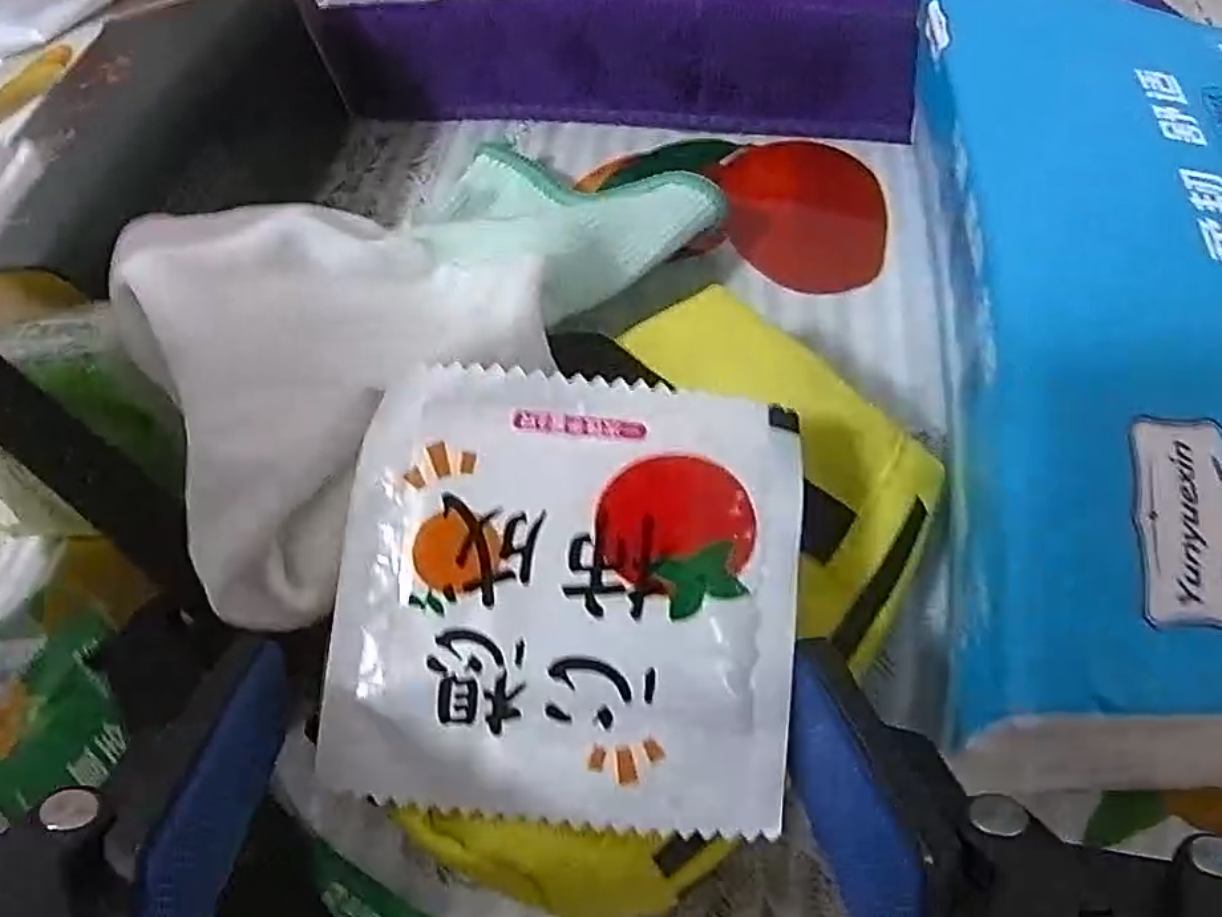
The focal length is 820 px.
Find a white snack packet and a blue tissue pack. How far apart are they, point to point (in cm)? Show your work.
White snack packet: at (561, 631), depth ≈ 10.7 cm
Blue tissue pack: at (1210, 577), depth ≈ 7.2 cm
Offset across the image ≈ 7.8 cm
Depth offset = 10.7 - 7.2 = 3.5 cm
Distance = √(offset across the image² + depth offset²) = √(7.8² + 3.5²) = 8.5 cm
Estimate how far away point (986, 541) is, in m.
0.093
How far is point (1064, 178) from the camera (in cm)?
10.6
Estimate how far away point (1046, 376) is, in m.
0.093
